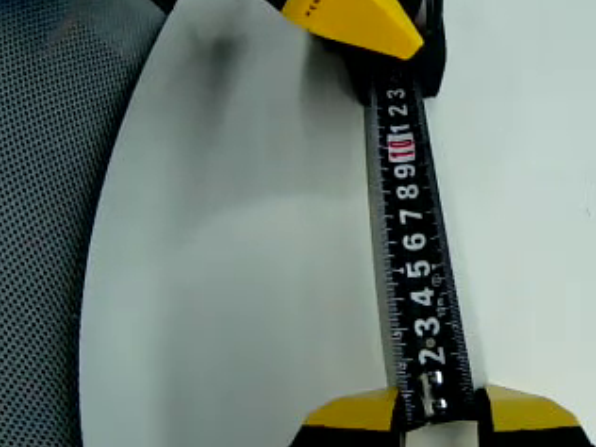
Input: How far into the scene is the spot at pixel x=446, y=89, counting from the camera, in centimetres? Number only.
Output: 16.8
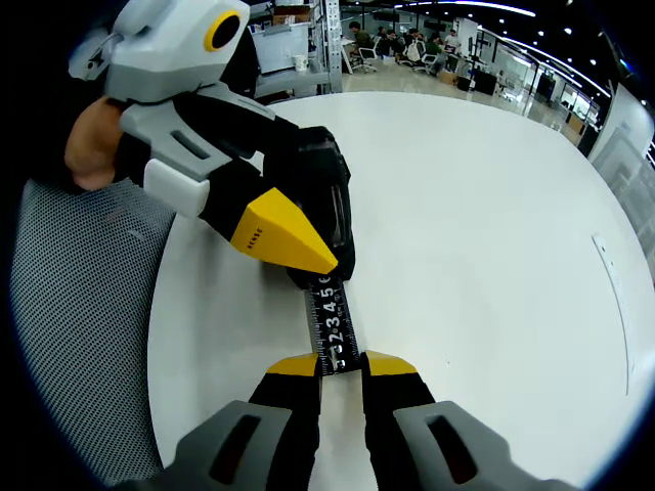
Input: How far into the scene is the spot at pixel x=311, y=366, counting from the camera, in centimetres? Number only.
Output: 8.9
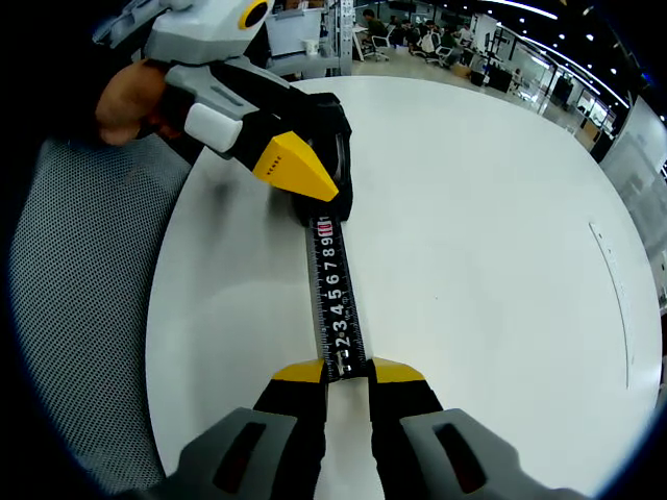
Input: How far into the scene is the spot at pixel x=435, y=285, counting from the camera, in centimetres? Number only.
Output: 14.6
